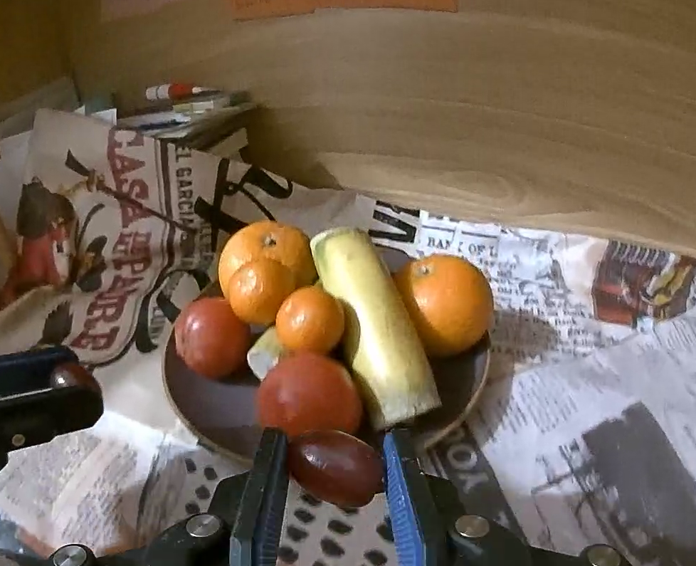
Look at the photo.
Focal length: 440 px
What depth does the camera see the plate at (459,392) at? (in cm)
approx. 22.1 cm
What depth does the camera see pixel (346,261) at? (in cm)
approx. 22.8 cm
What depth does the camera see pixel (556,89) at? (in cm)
approx. 28.8 cm
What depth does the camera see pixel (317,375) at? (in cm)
approx. 18.5 cm
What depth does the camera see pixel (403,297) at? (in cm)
approx. 23.7 cm
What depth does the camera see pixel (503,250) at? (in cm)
approx. 36.5 cm
